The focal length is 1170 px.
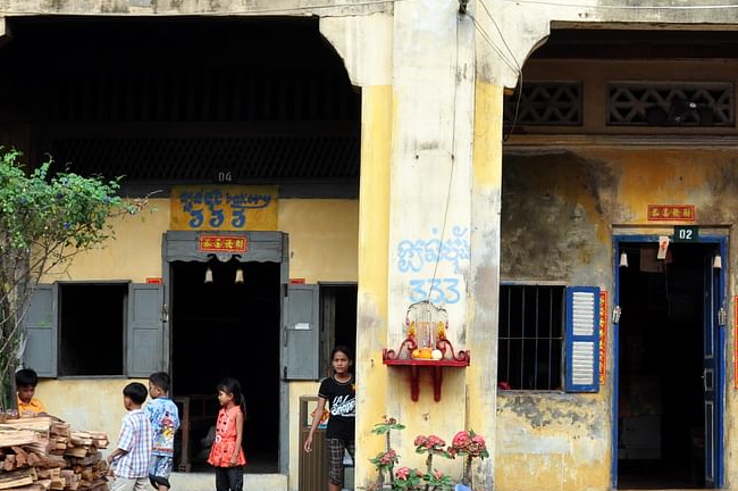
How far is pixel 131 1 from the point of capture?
1040 centimetres

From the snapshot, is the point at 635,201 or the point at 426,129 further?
the point at 635,201

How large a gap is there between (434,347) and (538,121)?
3.73m

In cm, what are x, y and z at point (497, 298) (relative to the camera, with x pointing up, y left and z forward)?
(-46, -111, 1000)

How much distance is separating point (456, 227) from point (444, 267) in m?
0.35

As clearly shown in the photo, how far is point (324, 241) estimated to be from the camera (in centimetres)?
1245

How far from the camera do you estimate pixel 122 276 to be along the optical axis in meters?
12.6

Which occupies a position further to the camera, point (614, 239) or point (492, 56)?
point (614, 239)

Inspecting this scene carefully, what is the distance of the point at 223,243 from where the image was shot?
496 inches

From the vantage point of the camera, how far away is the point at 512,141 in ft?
40.4

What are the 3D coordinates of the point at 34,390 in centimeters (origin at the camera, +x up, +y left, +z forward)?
(-134, 307, 1084)

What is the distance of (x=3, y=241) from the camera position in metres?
9.76

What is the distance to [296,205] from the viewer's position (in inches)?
492

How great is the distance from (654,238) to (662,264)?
1.81ft

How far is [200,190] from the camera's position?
12609 millimetres

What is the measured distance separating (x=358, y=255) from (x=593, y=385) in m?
2.86

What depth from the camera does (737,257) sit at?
12243 millimetres

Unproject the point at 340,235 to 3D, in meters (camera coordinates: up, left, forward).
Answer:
(0.10, 0.30, 12.44)

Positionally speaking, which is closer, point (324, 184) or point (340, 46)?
point (340, 46)

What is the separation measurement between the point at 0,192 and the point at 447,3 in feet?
13.0

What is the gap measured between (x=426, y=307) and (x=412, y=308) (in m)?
0.11
